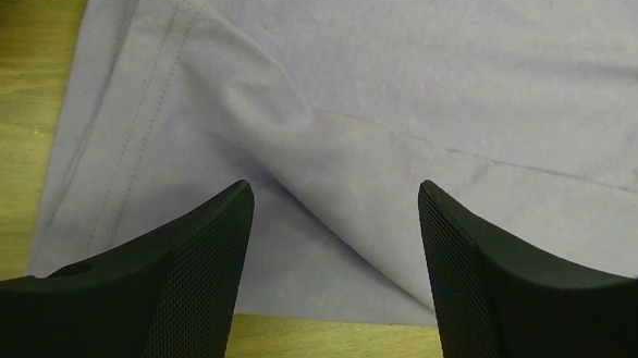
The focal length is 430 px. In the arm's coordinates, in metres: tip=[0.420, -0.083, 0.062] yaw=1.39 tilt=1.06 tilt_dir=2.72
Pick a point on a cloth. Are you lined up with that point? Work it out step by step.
Cloth: pixel (482, 34)
Going straight down, the gripper lands at: (299, 191)
Gap right in the image ≈ 0.105 m
Gap up in the image ≈ 0.088 m
Image right, in the arm's axes = (cos(yaw), sin(yaw)) = (cos(1.39), sin(1.39)) = (0.180, 0.984)
Image up, in the arm's axes = (-sin(yaw), cos(yaw)) = (-0.984, 0.180)
Move = gap right × image right + gap up × image up = 0.105 × (0.180, 0.984) + 0.088 × (-0.984, 0.180) = (-0.068, 0.119) m
Goal = tip + move = (0.420, -0.083) + (-0.068, 0.119) = (0.352, 0.036) m
Length of the move = √((-0.068)² + 0.119²) = 0.137 m
Lined up (within 0.02 m)? 0.137 ≥ 0.02, so no
